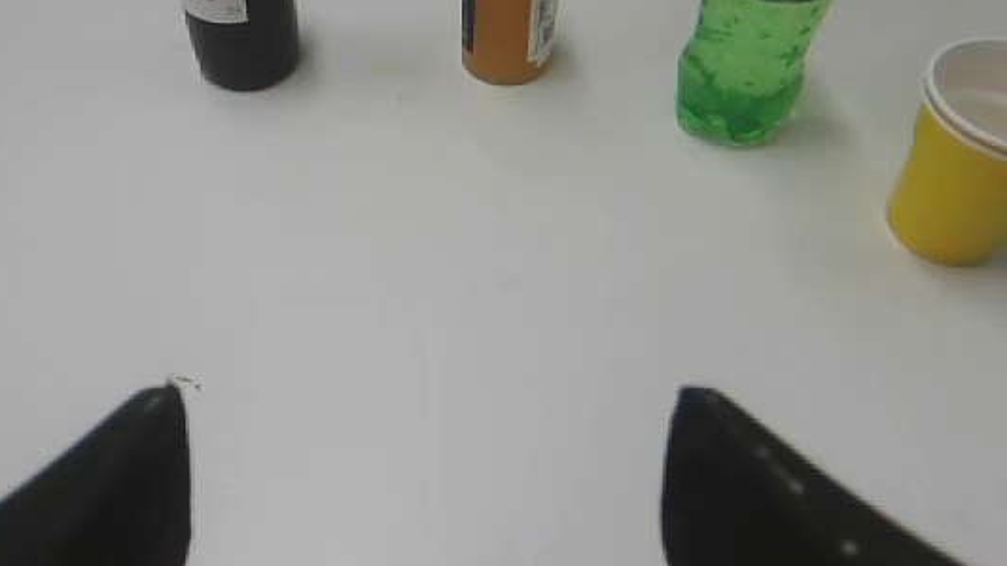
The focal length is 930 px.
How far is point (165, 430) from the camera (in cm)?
10.8
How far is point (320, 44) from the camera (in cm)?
54.2
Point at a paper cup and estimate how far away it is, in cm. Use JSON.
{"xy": [956, 154], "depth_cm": 37.3}
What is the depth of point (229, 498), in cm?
35.4
